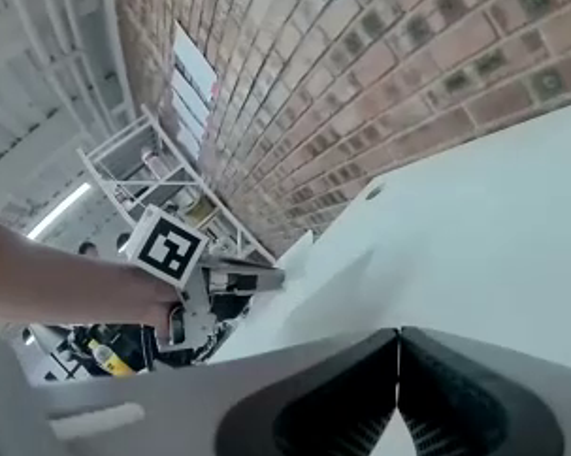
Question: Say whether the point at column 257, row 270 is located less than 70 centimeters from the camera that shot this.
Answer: yep

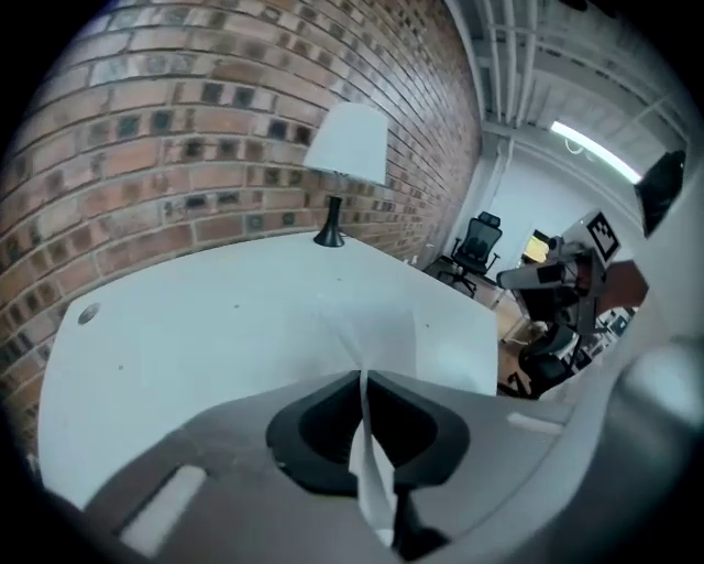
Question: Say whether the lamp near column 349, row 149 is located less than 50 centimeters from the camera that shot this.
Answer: yep

